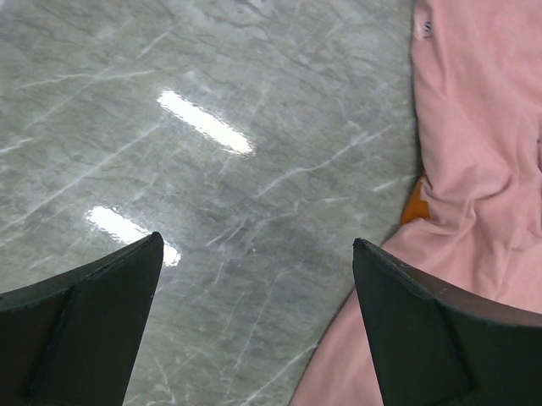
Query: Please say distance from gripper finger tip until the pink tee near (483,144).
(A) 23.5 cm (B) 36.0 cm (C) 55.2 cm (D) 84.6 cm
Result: A
